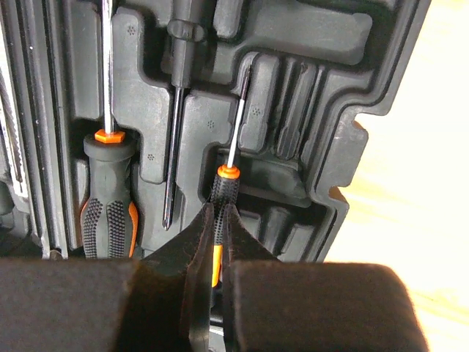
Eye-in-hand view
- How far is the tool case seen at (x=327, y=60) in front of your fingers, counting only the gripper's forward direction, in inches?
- The tool case seen at (x=327, y=60) is 1.3 inches ahead.
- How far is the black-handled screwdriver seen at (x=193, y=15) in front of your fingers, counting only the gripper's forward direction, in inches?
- The black-handled screwdriver seen at (x=193, y=15) is 1.5 inches ahead.
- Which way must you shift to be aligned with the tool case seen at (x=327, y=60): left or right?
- My answer: right.
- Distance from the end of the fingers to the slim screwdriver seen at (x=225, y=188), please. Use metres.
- Around 0.015 metres to the slim screwdriver seen at (x=225, y=188).
